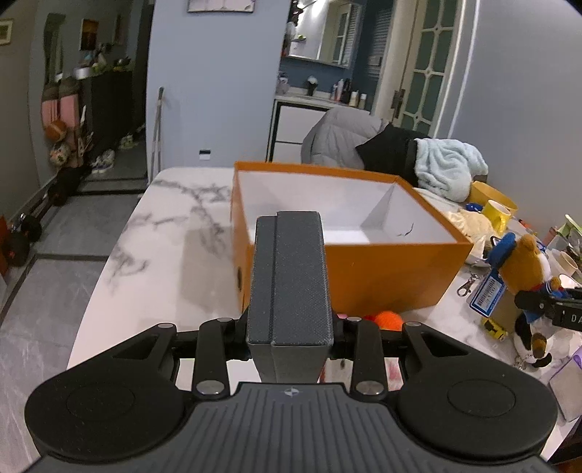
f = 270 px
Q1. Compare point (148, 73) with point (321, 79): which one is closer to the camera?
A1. point (148, 73)

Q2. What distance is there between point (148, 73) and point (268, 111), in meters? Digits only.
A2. 0.92

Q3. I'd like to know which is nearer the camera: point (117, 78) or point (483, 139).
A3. point (483, 139)

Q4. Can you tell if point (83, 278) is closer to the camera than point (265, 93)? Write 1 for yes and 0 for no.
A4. 1

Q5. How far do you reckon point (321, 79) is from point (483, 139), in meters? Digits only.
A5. 1.68

